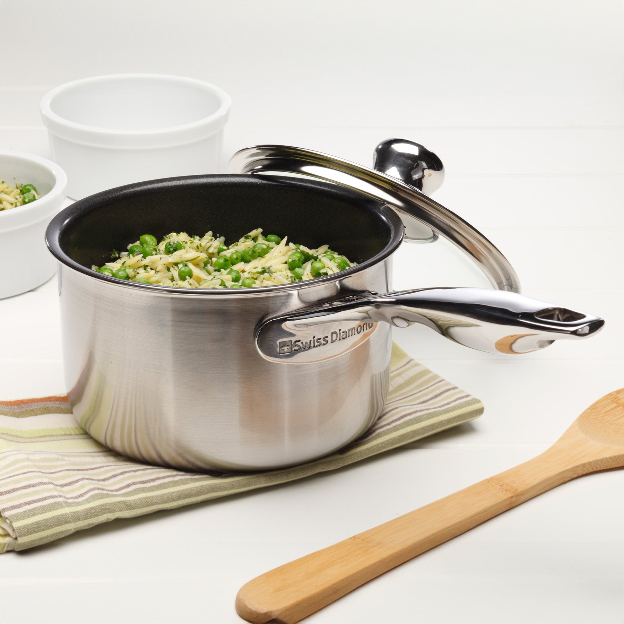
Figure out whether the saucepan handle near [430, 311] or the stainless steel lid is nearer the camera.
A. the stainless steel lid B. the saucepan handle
B
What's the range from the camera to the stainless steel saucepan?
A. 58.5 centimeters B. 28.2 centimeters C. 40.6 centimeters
A
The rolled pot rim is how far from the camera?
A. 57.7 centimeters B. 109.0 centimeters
A
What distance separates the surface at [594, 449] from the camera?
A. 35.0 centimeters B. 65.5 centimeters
B
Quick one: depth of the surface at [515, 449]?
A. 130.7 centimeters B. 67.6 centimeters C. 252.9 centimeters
B
